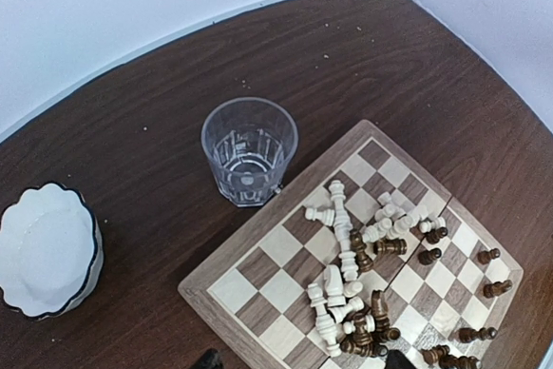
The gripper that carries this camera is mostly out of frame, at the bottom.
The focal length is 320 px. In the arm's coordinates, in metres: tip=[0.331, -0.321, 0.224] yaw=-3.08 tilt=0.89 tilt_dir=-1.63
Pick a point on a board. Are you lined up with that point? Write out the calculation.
Board: pixel (247, 290)
Spot straight below the gripper: (271, 353)
Error right in the image ≈ -0.024 m
Error up in the image ≈ 0.056 m
Image right, in the arm's axes = (cos(yaw), sin(yaw)) = (cos(-3.08), sin(-3.08)) = (-0.998, -0.062)
Image up, in the arm's axes = (-sin(yaw), cos(yaw)) = (0.062, -0.998)
Move = error right × image right + error up × image up = -0.024 × (-0.998, -0.062) + 0.056 × (0.062, -0.998) = (0.027, -0.054) m
Target = tip + move = (0.331, -0.321) + (0.027, -0.054) = (0.358, -0.375) m
Distance to move = √(0.027² + (-0.054)²) = 0.060 m
Lined up (within 0.02 m)? 0.060 ≥ 0.02, so no
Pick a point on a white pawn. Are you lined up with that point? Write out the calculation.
White pawn: pixel (325, 215)
Spot straight below the gripper: (271, 353)
Error right in the image ≈ 0.046 m
Error up in the image ≈ 0.128 m
Image right, in the arm's axes = (cos(yaw), sin(yaw)) = (cos(-3.08), sin(-3.08)) = (-0.998, -0.062)
Image up, in the arm's axes = (-sin(yaw), cos(yaw)) = (0.062, -0.998)
Move = error right × image right + error up × image up = 0.046 × (-0.998, -0.062) + 0.128 × (0.062, -0.998) = (-0.038, -0.131) m
Target = tip + move = (0.331, -0.321) + (-0.038, -0.131) = (0.293, -0.452) m
Distance to move = √((-0.038)² + (-0.131)²) = 0.136 m
Lined up (within 0.02 m)? 0.136 ≥ 0.02, so no
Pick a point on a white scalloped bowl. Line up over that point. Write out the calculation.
White scalloped bowl: pixel (48, 241)
Spot straight below the gripper: (271, 353)
Error right in the image ≈ -0.251 m
Error up in the image ≈ 0.084 m
Image right, in the arm's axes = (cos(yaw), sin(yaw)) = (cos(-3.08), sin(-3.08)) = (-0.998, -0.062)
Image up, in the arm's axes = (-sin(yaw), cos(yaw)) = (0.062, -0.998)
Move = error right × image right + error up × image up = -0.251 × (-0.998, -0.062) + 0.084 × (0.062, -0.998) = (0.256, -0.068) m
Target = tip + move = (0.331, -0.321) + (0.256, -0.068) = (0.587, -0.389) m
Distance to move = √(0.256² + (-0.068)²) = 0.265 m
Lined up before the move (within 0.02 m)? 0.265 ≥ 0.02, so no
